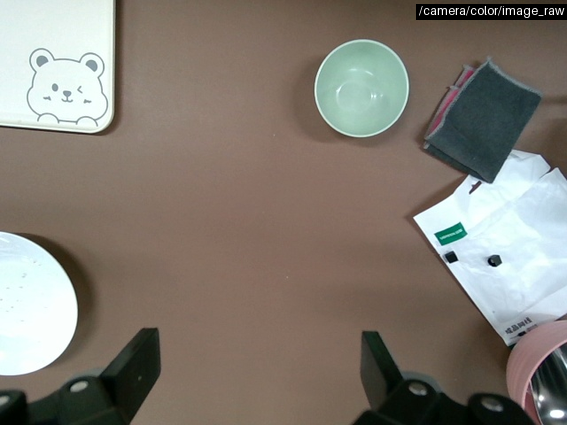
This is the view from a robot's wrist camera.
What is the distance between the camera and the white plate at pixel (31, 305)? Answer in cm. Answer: 53.4
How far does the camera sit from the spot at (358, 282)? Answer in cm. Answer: 53.2
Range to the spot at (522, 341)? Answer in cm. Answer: 51.3
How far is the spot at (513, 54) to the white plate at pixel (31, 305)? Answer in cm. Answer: 81.4
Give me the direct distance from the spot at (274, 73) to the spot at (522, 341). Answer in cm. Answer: 54.3
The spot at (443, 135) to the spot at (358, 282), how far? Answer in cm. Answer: 24.8
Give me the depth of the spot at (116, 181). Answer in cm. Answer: 50.9
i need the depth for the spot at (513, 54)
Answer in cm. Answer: 48.1
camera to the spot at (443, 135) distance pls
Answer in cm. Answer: 47.8
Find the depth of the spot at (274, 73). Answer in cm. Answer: 48.6
